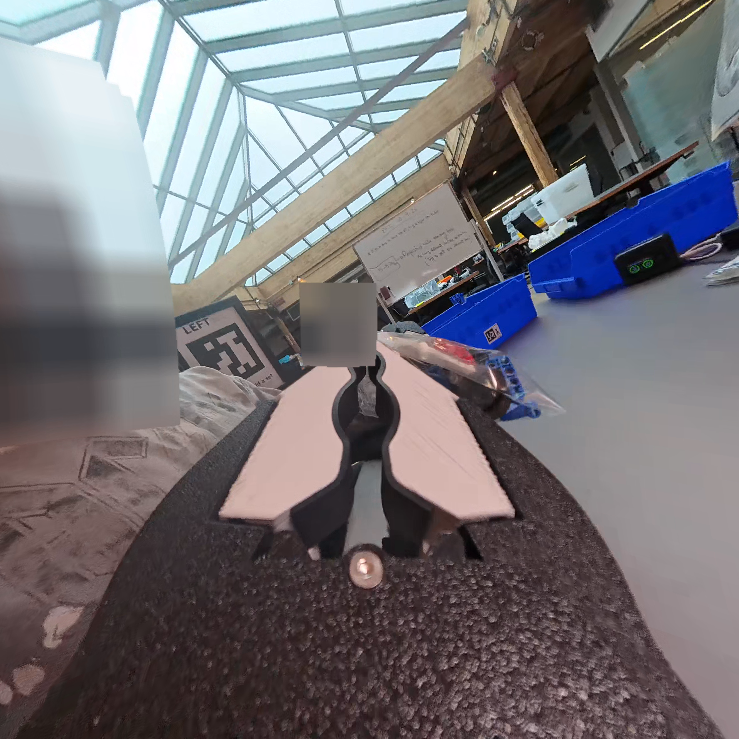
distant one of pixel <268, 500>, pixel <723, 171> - Pixel <723, 171>
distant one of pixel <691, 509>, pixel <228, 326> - Pixel <228, 326>
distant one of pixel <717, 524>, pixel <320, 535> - Pixel <717, 524>
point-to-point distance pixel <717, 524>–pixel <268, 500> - 23 cm
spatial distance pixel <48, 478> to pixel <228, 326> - 68 cm
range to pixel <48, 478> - 23 cm
